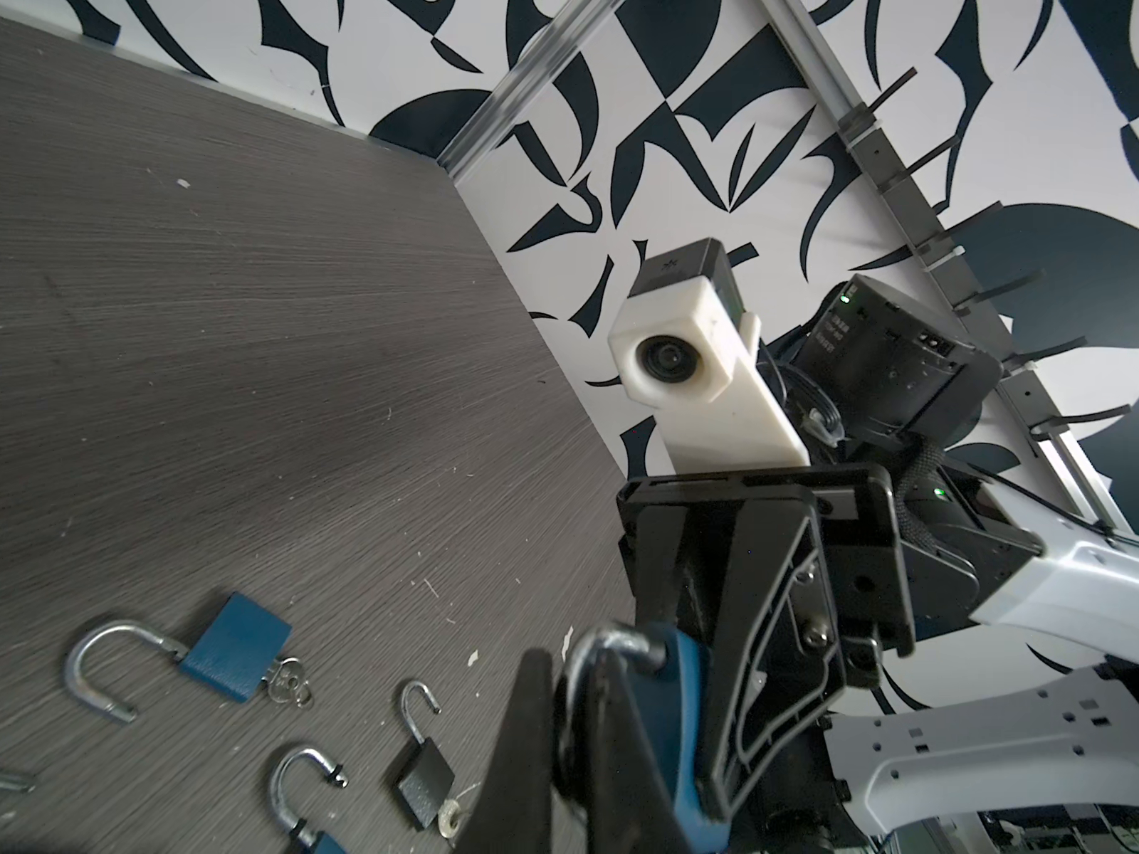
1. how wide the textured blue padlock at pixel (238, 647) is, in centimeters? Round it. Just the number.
3
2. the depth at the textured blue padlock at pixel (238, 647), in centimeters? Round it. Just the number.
23
